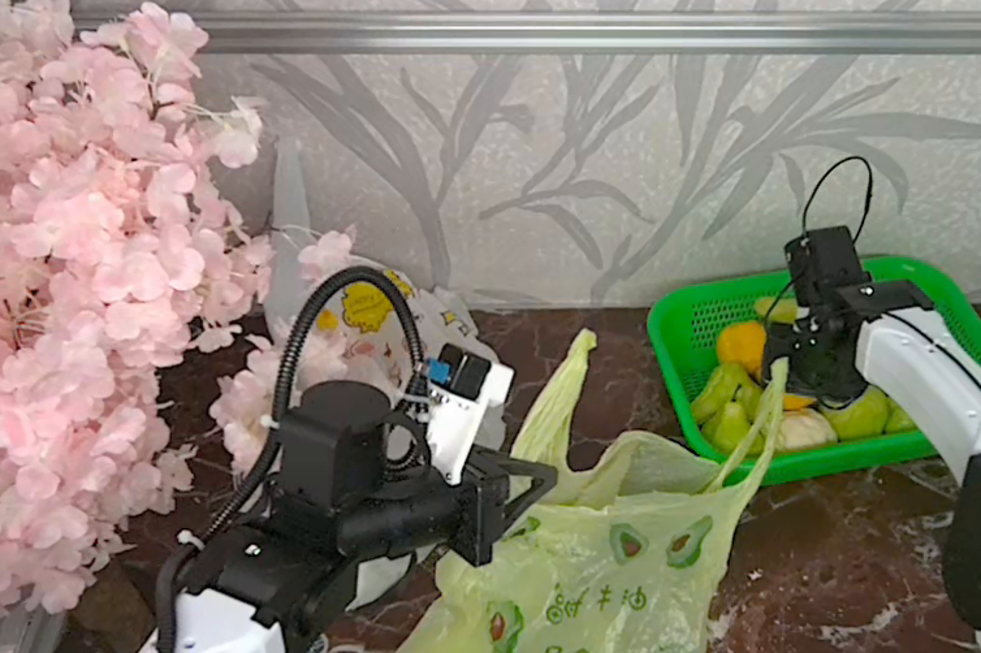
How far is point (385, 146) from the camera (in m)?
1.091
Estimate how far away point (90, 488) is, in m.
0.626
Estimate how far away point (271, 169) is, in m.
1.066
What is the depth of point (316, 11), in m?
0.962
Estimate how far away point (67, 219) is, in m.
0.552
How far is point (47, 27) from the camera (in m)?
0.627
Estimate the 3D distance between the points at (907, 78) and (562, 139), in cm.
37.9
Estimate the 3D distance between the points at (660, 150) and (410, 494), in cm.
60.8
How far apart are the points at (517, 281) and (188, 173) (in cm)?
68.3
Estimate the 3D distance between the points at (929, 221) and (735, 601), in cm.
54.8
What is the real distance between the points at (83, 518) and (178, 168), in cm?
24.2
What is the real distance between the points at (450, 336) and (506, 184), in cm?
21.2
